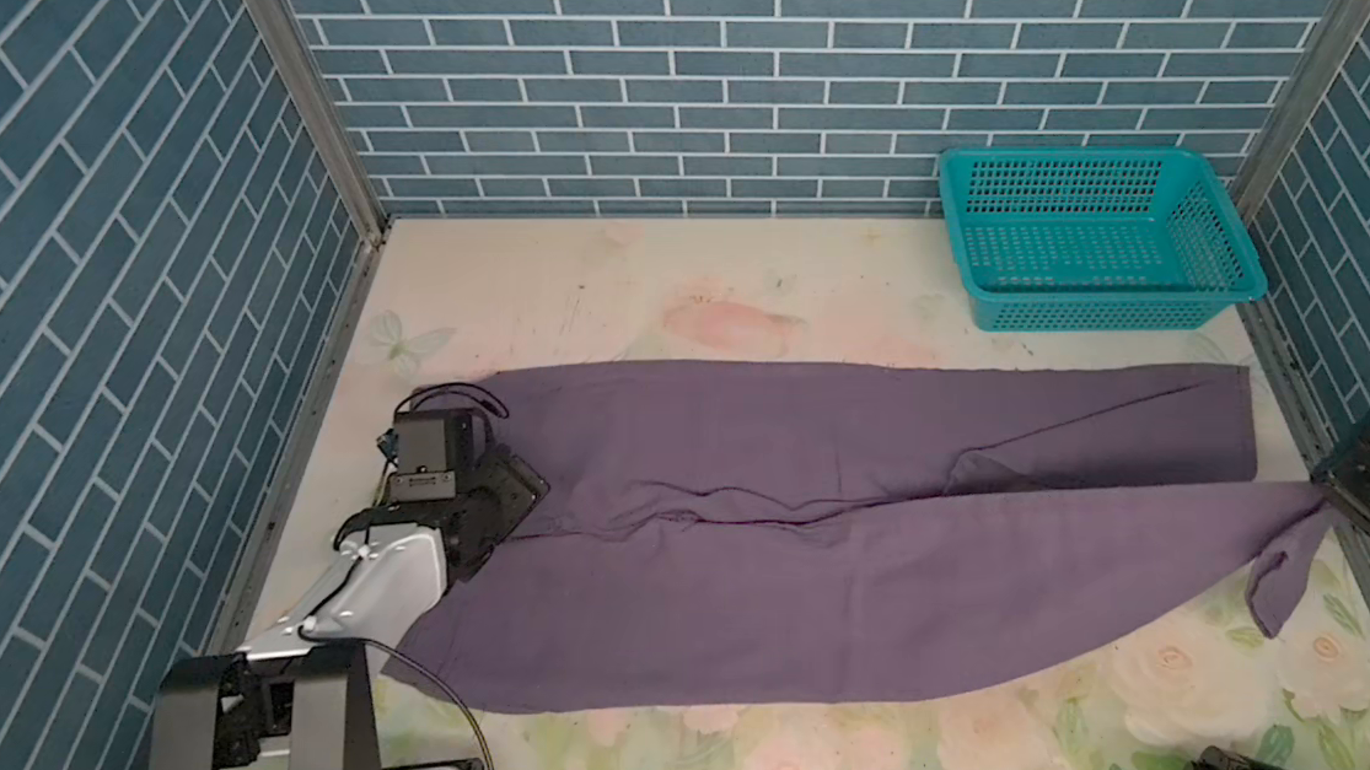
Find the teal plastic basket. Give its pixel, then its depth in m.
(1135, 240), 1.218 m
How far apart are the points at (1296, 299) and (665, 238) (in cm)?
81.8
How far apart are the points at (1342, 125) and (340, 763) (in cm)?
115.3
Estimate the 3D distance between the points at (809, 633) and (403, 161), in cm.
79.4
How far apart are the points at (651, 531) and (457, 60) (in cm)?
59.8
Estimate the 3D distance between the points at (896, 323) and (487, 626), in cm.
57.3
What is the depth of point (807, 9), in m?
1.024
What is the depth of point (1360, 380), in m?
1.020
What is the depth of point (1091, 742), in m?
0.820
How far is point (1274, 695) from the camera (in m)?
0.847
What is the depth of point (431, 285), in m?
1.166
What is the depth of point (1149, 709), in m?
0.843
